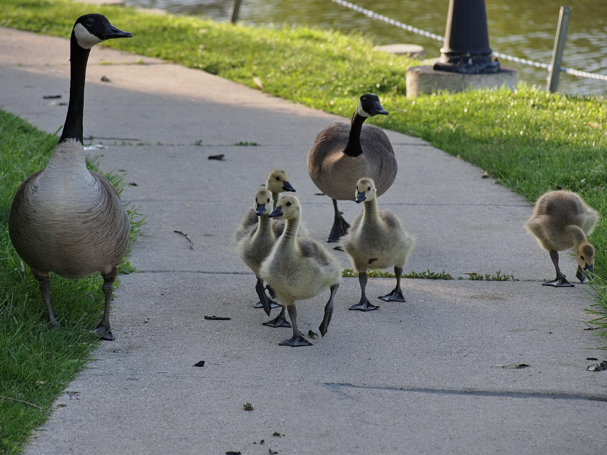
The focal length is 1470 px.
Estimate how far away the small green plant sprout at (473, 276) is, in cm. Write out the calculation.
Opposite edges: (465, 274), (482, 275)
Physical size: about 11.9 cm
Size in pixels = sqrt((482 - 465)^2 + (275 - 274)^2) = 17 px
Depth = focal length * physical size / size in pixels = 1470 * 11.9 / 17 = 1029.0 cm
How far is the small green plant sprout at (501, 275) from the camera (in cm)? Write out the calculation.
Opposite edges: (485, 279), (518, 279)
Physical size: about 23.3 cm
Size in pixels = 518 - 485 = 33 px
Depth = focal length * physical size / size in pixels = 1470 * 23.3 / 33 = 1037.9 cm
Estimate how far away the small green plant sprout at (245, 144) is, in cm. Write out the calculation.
Opposite edges: (234, 144), (260, 144)
Physical size: about 29.7 cm
Size in pixels = 260 - 234 = 26 px
Depth = focal length * physical size / size in pixels = 1470 * 29.7 / 26 = 1679.2 cm
